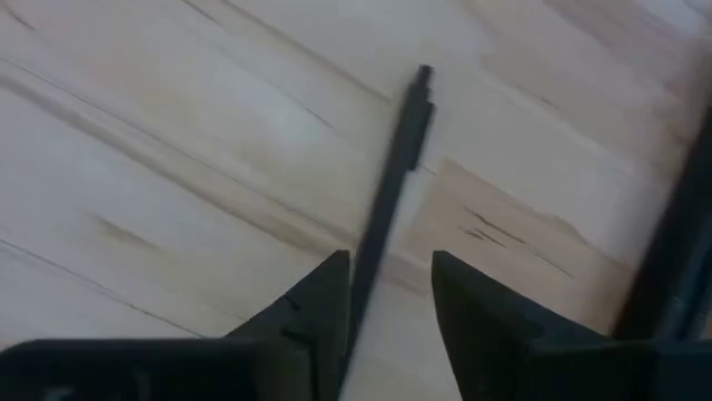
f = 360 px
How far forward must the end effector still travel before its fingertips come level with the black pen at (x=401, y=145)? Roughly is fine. 5 cm
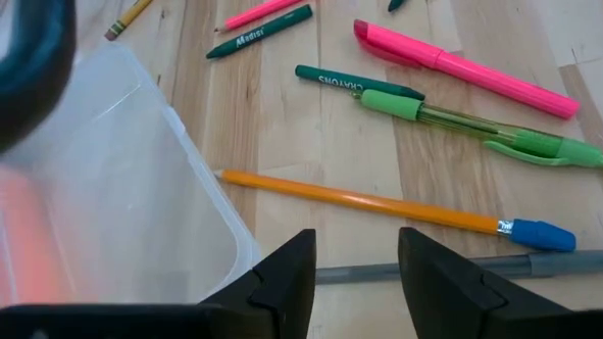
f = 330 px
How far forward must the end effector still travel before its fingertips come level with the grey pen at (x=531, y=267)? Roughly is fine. 3 cm
